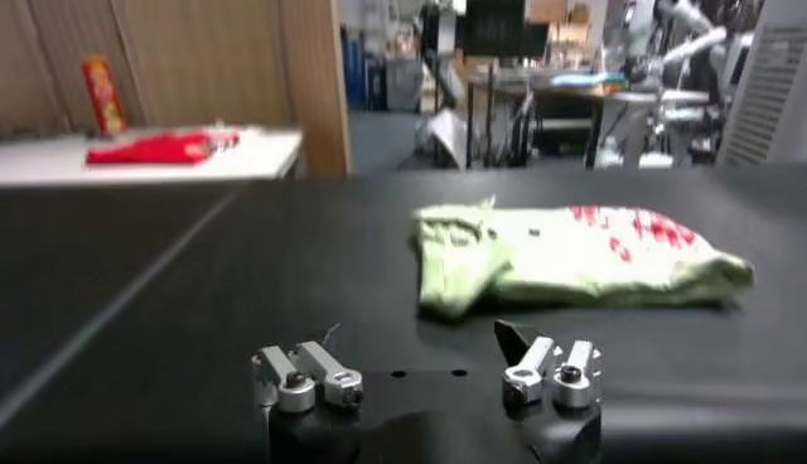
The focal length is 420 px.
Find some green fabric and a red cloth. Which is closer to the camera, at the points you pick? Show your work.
Green fabric: pixel (520, 255), depth ≈ 40.4 cm
Red cloth: pixel (167, 149), depth ≈ 90.9 cm
Depths: 40.4 < 90.9
Closer: green fabric
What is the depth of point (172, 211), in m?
0.623
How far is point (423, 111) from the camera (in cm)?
618.8
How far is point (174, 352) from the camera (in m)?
0.337
